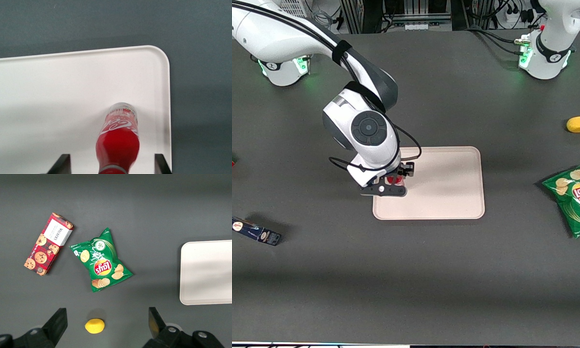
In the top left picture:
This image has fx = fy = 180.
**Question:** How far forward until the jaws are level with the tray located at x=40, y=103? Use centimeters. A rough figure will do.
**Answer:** 17 cm

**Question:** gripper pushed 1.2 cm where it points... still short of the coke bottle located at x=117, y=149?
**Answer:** Yes

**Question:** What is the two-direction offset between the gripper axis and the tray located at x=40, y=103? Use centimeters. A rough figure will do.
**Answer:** 13 cm left, then 2 cm up

